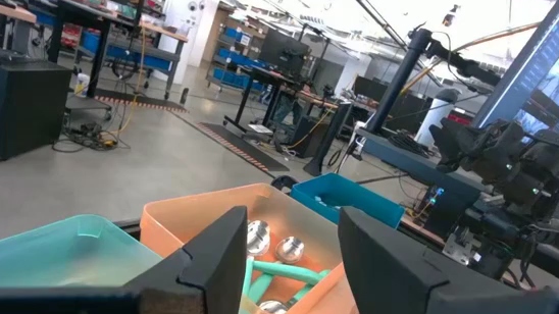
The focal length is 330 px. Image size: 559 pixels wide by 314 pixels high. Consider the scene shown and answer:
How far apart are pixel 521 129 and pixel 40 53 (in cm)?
372.9

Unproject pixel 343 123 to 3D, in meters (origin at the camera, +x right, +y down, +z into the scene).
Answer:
(0.785, -0.411, 4.158)

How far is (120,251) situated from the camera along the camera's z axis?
289 mm

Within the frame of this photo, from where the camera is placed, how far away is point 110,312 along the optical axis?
0.114ft

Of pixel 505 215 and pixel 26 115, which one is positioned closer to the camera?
pixel 505 215

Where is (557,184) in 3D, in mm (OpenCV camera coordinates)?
(485, 47, 595)

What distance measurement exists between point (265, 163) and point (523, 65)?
10.899 ft

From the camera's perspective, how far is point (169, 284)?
5.8 centimetres

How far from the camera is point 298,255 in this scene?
1.560 ft

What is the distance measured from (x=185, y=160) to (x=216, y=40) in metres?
3.56

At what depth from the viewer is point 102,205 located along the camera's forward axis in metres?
1.98

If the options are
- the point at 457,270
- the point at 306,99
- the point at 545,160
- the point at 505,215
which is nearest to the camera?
the point at 457,270

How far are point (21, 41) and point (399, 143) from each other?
271.8cm

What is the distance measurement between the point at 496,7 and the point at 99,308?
18.984 ft

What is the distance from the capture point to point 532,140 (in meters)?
0.60

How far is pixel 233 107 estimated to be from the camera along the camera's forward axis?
5.91 m

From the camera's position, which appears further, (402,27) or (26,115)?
(402,27)

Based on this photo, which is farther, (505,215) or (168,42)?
(168,42)

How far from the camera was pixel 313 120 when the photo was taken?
16.017 ft

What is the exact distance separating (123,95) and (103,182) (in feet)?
7.19

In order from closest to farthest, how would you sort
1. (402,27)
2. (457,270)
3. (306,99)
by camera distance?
(457,270), (306,99), (402,27)

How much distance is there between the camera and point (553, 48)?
2.927 feet

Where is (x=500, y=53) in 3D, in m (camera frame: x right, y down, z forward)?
(2.796, -1.313, 4.314)
